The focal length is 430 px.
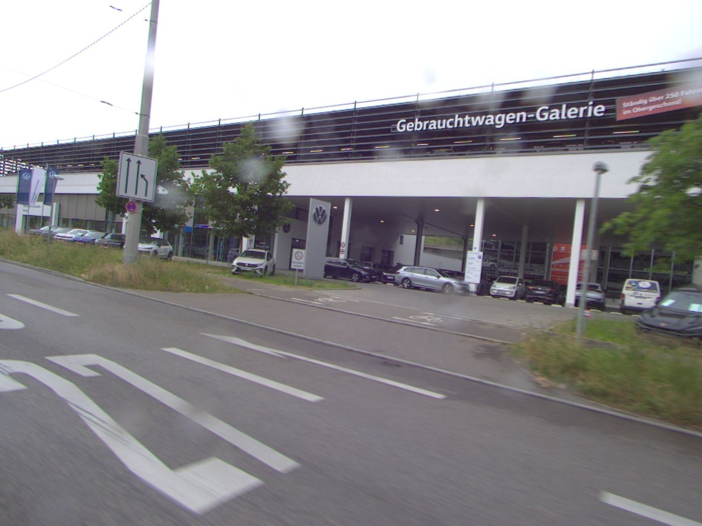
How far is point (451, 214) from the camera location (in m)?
36.1

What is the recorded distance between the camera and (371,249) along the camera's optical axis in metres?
56.7

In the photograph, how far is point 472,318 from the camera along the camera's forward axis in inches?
576

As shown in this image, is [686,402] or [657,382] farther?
[657,382]

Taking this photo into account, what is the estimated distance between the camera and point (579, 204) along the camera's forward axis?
2407 cm

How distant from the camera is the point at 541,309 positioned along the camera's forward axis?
838 inches

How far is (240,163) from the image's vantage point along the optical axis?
2614 centimetres

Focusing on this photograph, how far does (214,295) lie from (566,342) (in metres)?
10.8

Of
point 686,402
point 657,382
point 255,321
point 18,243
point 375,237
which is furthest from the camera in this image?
point 375,237

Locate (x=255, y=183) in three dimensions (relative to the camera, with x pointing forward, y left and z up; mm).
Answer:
(26232, 5670, 4520)

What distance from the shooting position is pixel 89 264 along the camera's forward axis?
17378mm

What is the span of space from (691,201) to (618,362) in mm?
2842

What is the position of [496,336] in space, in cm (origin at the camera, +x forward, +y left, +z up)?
(1121, -384, -187)

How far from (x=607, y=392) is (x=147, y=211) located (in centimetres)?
3195

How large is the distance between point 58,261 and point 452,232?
4063cm

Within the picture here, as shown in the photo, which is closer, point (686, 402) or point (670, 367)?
point (686, 402)

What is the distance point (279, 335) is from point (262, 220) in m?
18.4

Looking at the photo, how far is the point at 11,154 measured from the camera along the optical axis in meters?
68.8

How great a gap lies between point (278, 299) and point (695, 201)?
456 inches

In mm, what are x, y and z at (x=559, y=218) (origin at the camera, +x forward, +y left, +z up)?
(31738, -15560, 3239)

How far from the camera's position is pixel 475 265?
2722cm

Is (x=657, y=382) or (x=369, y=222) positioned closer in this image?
(x=657, y=382)

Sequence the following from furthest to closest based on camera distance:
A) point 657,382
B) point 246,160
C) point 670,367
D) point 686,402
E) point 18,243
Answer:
1. point 246,160
2. point 18,243
3. point 670,367
4. point 657,382
5. point 686,402
